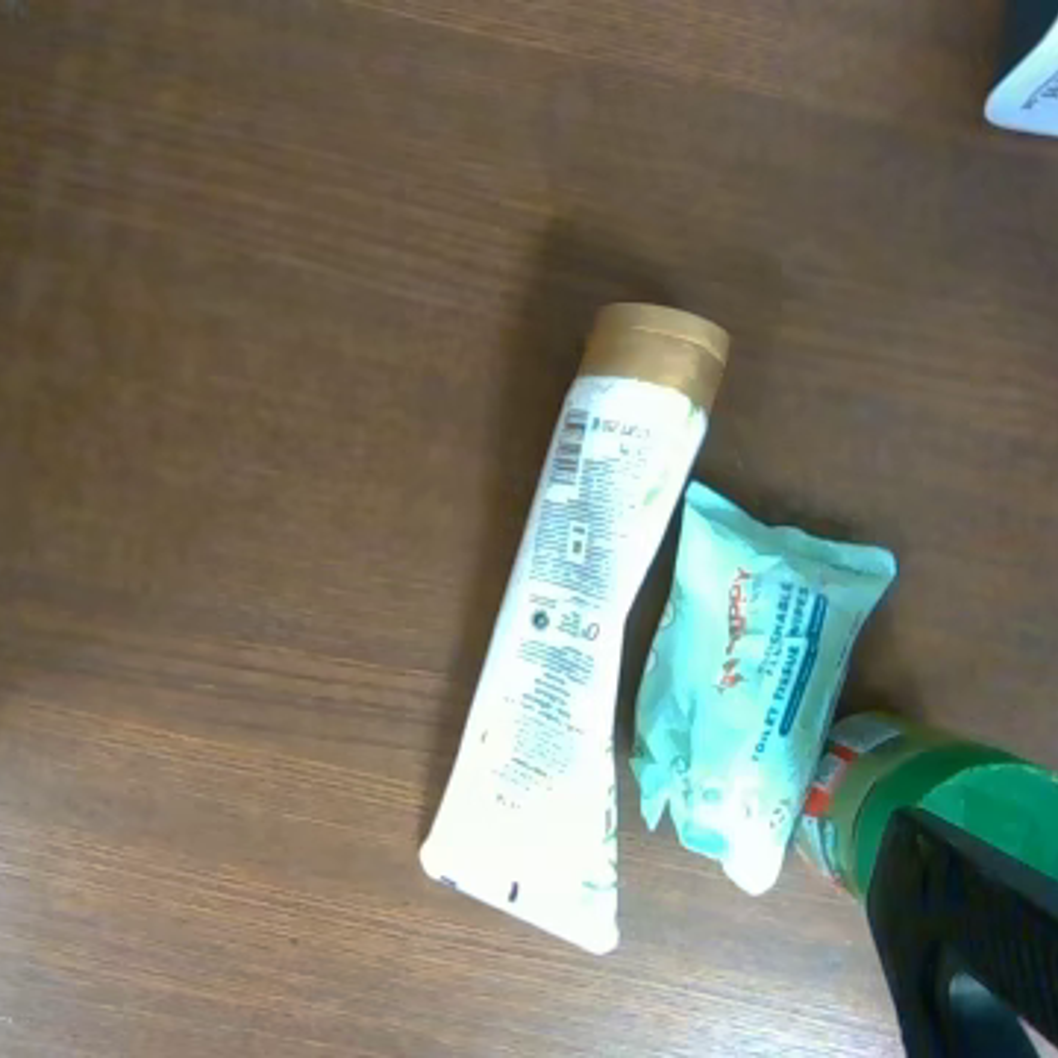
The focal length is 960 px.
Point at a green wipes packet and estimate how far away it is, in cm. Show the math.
Position in the image: (780, 589)
Edge pixels: (682, 840), (792, 530)
Size in the image = √((792 - 682)² + (840 - 530)²) = 329 px
Physical size ≈ 11.5 cm
Depth = focal length · physical size / size in the image = 960 · 11.5 / 329 = 33.6 cm
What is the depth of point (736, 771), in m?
0.32
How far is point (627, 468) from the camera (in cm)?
31.2
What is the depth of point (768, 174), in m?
0.36
